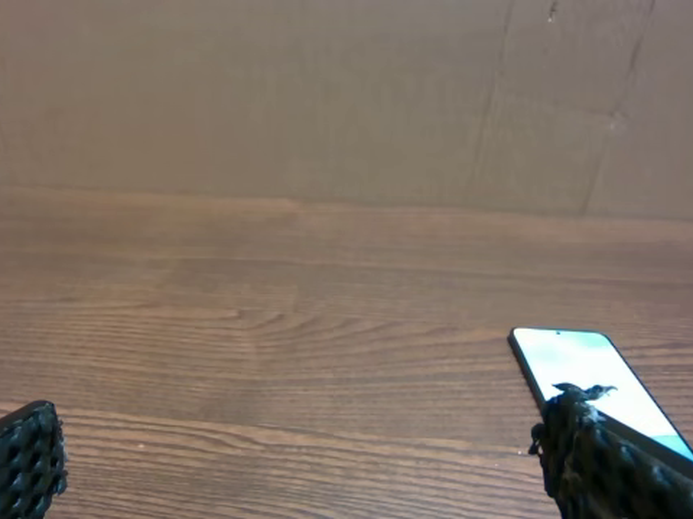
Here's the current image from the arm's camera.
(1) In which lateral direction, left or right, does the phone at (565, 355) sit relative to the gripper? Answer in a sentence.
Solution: To reach the phone at (565, 355), the hand has to go right.
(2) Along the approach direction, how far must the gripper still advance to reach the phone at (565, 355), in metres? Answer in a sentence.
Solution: The forward distance from the fingertips along the gripper's pointing direction to the phone at (565, 355) is 0.215 metres.
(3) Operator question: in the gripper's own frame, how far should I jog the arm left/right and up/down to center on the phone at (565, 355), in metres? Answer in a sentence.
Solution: The sideways and vertical offset from the gripper's axis to the phone at (565, 355) is 0.209 metres right and 0.148 metres down.
